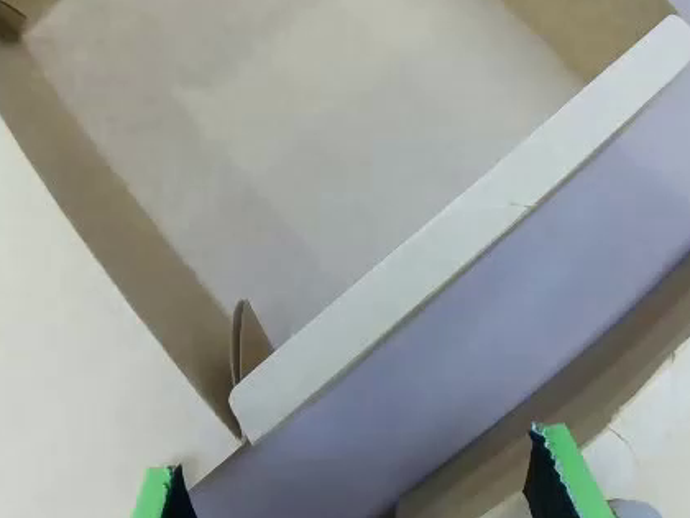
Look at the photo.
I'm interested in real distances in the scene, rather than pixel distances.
The segment joining point column 117, row 439 and point column 51, row 107 has a length of 0.164m.
Between point column 485, row 216 and point column 239, row 316, the more distant from the lens is point column 239, row 316.
The depth at point column 51, row 107 is 0.241m.
From the camera's viewpoint, the closer of point column 311, row 492 and point column 291, row 405 is point column 291, row 405.
In camera coordinates, point column 117, row 439 has a depth of 0.152m.
The camera is separated from point column 278, row 400 by 0.151m.
Measured point to point, point column 278, row 400 and point column 485, row 216 are 0.072m apart.
